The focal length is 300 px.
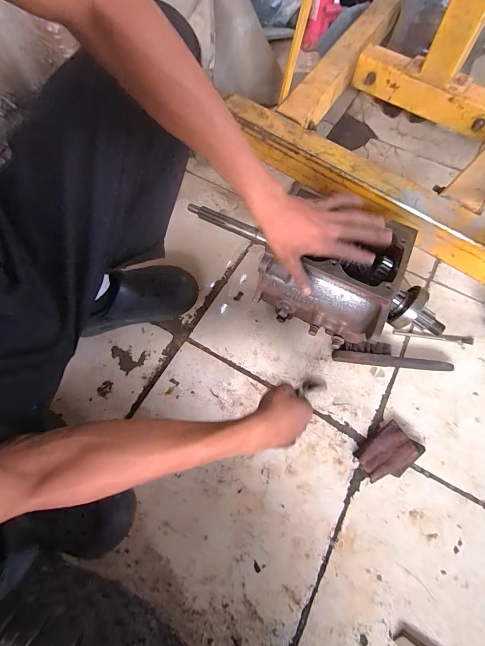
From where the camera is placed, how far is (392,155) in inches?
34.42

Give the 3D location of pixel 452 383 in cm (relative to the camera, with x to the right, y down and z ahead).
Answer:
(41.5, 12.1, 59.9)

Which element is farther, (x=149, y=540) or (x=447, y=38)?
(x=447, y=38)

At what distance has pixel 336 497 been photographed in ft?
1.696

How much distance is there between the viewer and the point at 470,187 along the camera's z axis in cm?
58.9

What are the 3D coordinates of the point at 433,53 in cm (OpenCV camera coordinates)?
(43.1, -60.7, 68.1)

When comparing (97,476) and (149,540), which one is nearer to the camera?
(97,476)

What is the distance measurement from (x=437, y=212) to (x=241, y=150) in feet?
1.433

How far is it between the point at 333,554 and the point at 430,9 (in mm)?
1284

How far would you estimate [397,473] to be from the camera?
0.532 m

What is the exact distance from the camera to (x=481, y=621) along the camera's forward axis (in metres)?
0.454

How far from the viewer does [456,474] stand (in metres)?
0.536

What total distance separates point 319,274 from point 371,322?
0.357 ft

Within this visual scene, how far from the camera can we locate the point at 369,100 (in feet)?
3.112

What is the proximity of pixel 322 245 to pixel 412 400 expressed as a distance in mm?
385

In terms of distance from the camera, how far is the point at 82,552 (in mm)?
430

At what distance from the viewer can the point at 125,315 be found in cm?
57.8

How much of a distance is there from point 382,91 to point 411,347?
69.5cm

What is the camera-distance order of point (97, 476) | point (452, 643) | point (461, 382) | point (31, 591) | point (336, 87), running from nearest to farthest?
point (97, 476)
point (31, 591)
point (452, 643)
point (461, 382)
point (336, 87)

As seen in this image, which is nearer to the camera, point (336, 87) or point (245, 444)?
point (245, 444)

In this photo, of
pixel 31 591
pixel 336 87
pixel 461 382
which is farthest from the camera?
pixel 336 87

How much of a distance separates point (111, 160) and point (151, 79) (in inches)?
5.78

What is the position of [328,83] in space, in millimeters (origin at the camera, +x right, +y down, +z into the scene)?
(201, -560, 707)
